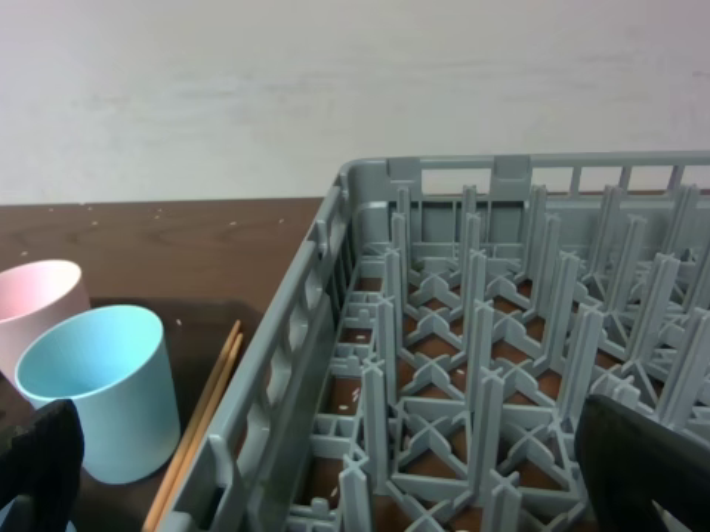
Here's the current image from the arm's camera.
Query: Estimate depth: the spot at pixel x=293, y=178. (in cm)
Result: Depth: 61.8 centimeters.
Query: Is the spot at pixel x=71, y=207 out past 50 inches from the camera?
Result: No
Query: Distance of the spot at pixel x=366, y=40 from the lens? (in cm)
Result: Approximately 52.5 centimeters.
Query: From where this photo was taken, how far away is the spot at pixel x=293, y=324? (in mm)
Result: It's about 287 millimeters away.
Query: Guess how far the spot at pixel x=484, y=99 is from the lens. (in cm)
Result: Maybe 54.4 centimeters.
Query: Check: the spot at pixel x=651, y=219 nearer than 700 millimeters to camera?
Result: Yes
